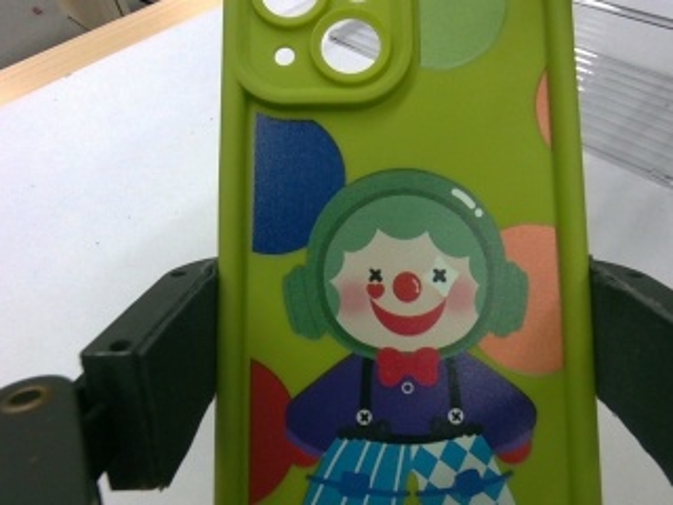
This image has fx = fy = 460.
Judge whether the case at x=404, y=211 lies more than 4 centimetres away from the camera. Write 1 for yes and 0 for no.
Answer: 1
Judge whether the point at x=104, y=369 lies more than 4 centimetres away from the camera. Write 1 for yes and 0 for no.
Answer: 1
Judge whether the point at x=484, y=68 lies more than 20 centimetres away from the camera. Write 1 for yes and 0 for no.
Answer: 0
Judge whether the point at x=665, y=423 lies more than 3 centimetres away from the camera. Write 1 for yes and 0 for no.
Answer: 1
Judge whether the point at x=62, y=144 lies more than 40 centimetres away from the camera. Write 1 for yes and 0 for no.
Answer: 0
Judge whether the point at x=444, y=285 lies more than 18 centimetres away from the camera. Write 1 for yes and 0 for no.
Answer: 0
